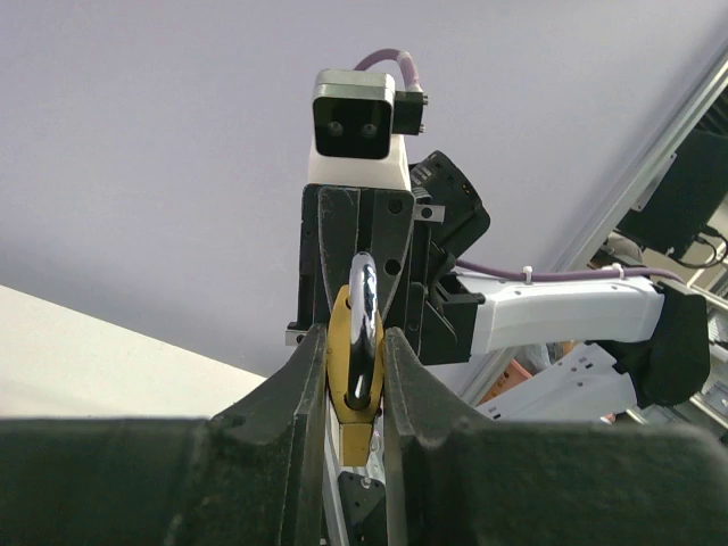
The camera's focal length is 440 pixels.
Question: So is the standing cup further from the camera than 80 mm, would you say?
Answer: Not in view

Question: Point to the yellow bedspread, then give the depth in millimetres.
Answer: Not found

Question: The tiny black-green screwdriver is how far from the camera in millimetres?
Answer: Not found

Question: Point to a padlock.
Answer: (348, 381)

